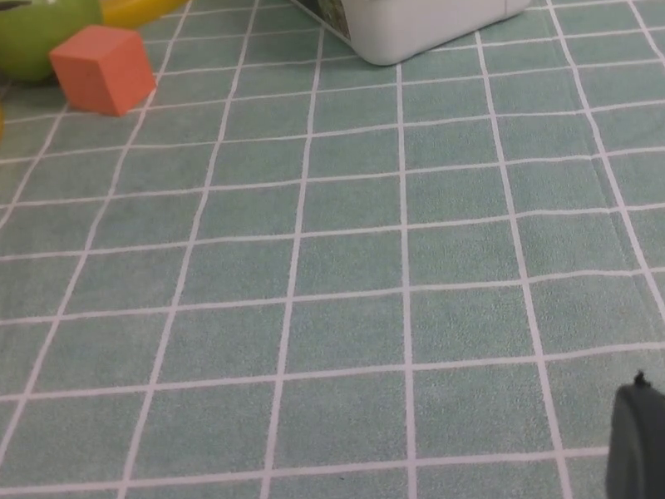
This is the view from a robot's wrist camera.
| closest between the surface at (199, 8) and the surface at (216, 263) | The surface at (216, 263) |
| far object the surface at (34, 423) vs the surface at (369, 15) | The surface at (369, 15) |
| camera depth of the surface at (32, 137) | 446 mm |
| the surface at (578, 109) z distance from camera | 391 mm |
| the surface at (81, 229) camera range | 377 mm |
